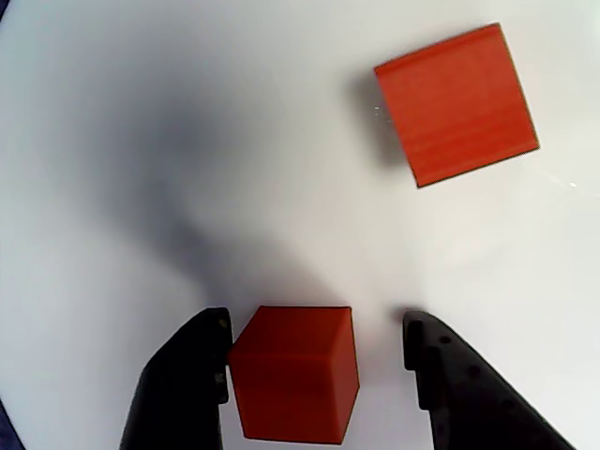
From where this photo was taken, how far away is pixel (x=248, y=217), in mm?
103 millimeters
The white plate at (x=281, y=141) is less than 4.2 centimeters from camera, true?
no
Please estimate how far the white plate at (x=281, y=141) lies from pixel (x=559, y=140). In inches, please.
2.1 inches
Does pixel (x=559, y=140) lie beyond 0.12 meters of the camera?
no
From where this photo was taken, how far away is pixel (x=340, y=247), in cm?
10.1 centimeters
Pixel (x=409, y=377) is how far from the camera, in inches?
4.2 inches
